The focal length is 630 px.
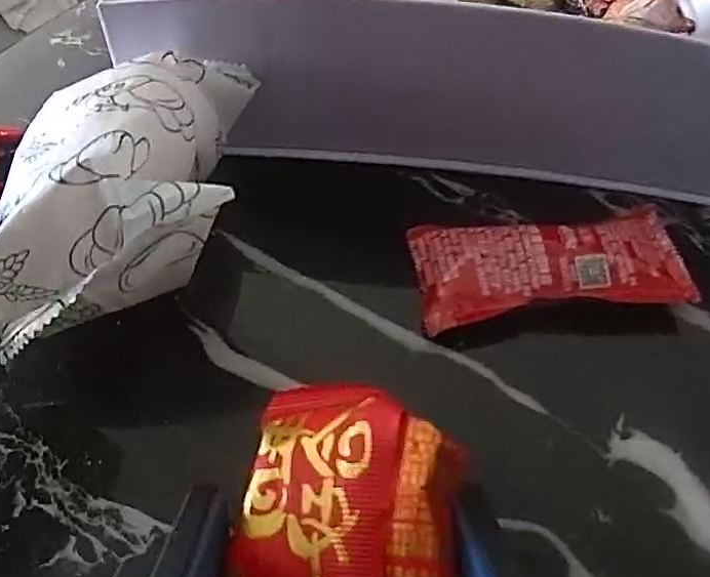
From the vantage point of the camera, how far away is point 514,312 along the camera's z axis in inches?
6.29

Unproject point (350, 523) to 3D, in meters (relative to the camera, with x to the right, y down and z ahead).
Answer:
(-0.001, 0.038, 0.098)

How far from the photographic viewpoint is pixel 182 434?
141 mm

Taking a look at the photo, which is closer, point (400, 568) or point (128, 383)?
point (400, 568)

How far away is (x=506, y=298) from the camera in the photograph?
15.6 cm

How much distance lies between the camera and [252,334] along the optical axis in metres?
0.158

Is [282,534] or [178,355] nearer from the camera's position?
[282,534]

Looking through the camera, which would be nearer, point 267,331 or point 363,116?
point 267,331

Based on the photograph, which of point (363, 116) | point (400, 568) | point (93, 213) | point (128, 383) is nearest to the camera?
point (400, 568)

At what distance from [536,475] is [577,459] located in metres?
0.011

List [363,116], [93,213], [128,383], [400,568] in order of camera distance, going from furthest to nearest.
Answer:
[363,116]
[128,383]
[93,213]
[400,568]

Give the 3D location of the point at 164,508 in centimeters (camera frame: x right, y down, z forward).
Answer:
(-4.2, 4.8, 12.9)

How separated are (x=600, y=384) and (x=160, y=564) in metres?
0.110

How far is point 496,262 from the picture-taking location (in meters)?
0.161

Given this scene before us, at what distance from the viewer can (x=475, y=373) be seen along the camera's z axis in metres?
0.149

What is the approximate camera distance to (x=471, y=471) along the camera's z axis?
0.133 metres

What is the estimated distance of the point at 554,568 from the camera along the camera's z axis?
118mm

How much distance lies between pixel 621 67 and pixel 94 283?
0.475ft

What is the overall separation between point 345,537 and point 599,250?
0.108 metres

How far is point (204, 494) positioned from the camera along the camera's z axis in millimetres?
106

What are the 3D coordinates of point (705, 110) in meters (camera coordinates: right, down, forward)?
(0.102, -0.054, 0.159)

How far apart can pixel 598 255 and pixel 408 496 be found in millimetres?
95

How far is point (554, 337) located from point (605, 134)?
66 mm
